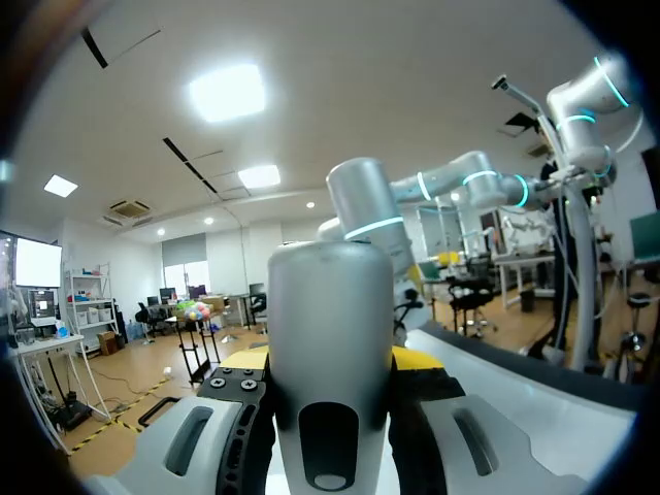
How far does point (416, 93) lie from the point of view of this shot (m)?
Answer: 1.727
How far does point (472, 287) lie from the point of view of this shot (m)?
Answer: 2.004
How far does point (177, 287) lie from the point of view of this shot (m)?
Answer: 4.305
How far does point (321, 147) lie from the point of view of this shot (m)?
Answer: 2.723
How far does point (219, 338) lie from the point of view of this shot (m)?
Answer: 3.570
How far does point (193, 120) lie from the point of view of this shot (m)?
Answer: 1.502
